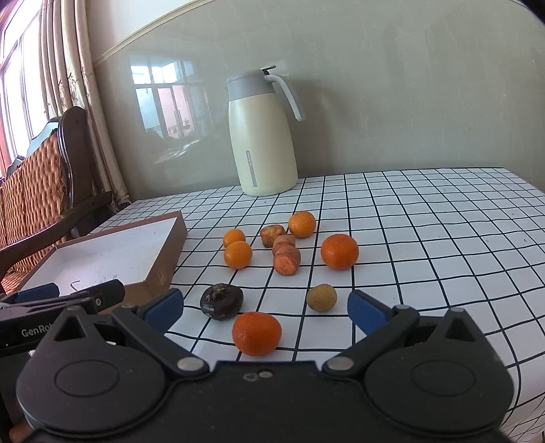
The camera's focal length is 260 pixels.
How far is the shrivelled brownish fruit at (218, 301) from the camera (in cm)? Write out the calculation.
Real span: about 4.0 cm
Opposite edges: (201, 297), (241, 306)
Span in pixels = sqrt((241 - 201)^2 + (306 - 297)^2) = 41 px
Depth = focal length * real span / span in pixels = 260 * 4.0 / 41 = 25.4 cm
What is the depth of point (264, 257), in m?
0.329
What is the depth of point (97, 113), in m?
0.649
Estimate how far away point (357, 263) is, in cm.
27.6
